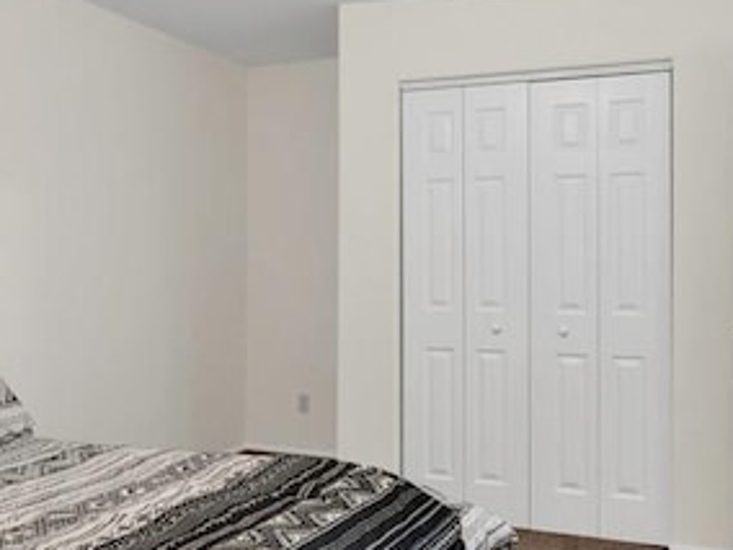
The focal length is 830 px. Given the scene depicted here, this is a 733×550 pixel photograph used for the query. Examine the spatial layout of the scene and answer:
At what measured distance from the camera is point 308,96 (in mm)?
4988

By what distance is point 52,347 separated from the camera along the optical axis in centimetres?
376

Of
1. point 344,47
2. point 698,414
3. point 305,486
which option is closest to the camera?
point 305,486

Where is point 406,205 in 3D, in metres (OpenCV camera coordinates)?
(0.20, -0.33, 3.90)

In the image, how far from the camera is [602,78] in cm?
353

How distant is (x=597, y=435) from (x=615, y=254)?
79cm

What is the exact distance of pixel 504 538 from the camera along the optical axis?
2.31m

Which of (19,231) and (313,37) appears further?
(313,37)

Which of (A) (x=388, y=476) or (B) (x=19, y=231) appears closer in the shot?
(A) (x=388, y=476)

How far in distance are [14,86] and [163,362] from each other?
160 centimetres

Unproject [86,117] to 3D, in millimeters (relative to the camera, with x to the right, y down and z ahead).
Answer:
(-1307, -741, 3955)

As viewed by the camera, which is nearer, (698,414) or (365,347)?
(698,414)

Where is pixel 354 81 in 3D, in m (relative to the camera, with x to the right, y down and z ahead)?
(-0.05, -0.93, 3.95)

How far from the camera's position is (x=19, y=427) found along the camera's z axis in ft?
8.89

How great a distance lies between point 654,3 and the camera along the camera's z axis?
3.39 metres

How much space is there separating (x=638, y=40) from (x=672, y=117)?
1.18ft

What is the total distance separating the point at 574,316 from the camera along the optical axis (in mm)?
3603

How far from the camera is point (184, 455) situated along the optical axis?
2.44 m

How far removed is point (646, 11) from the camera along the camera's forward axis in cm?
341

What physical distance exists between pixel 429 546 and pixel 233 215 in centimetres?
341

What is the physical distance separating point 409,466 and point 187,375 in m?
1.43

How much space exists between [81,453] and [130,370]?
68.8 inches

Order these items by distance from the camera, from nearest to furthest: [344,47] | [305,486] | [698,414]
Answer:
[305,486]
[698,414]
[344,47]
